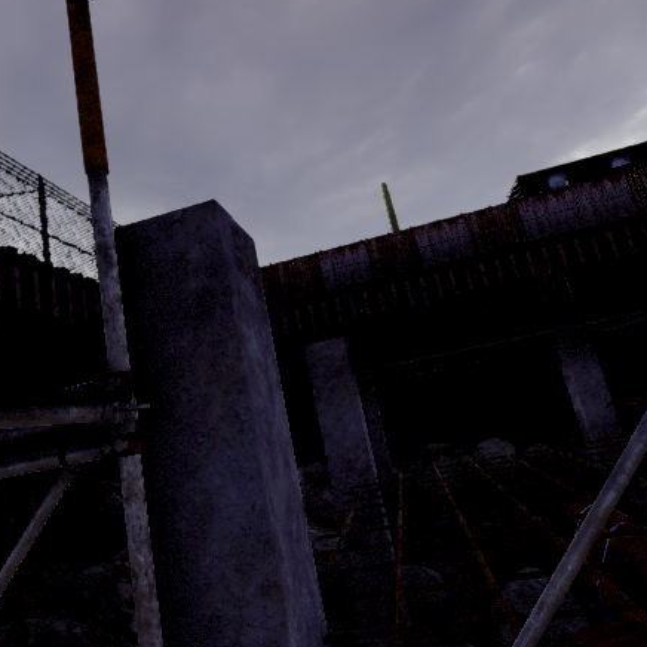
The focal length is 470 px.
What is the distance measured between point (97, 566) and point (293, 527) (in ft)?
23.5

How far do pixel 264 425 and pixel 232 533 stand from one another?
1.47 ft

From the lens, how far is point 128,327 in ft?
6.80

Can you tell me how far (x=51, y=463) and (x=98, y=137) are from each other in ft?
4.23

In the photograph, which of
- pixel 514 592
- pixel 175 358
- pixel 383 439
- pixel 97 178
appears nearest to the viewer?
pixel 97 178

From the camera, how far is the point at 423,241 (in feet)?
63.5

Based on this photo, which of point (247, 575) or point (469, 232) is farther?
point (469, 232)

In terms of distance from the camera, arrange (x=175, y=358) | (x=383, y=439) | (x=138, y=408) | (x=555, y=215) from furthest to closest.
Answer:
1. (x=555, y=215)
2. (x=383, y=439)
3. (x=175, y=358)
4. (x=138, y=408)

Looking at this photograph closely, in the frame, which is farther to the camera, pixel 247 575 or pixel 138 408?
pixel 247 575

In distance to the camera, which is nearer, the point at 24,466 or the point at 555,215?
the point at 24,466

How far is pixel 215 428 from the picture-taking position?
76.5 inches

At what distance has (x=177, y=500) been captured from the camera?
1.92 meters

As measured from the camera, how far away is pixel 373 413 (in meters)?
11.7

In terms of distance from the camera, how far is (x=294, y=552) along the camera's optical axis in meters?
2.08

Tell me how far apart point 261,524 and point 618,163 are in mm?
27238

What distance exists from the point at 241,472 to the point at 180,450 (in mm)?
280

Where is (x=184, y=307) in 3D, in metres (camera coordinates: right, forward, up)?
(-0.62, 2.05, 0.07)

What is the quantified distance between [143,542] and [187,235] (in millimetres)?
1251

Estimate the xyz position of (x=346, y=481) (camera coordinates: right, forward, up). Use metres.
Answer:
(0.29, 6.68, -2.19)

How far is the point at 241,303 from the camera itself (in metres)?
2.14

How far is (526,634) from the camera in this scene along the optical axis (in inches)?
56.4

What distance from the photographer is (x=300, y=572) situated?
6.90 feet

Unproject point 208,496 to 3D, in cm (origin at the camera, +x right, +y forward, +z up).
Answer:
(-47, 191, -70)
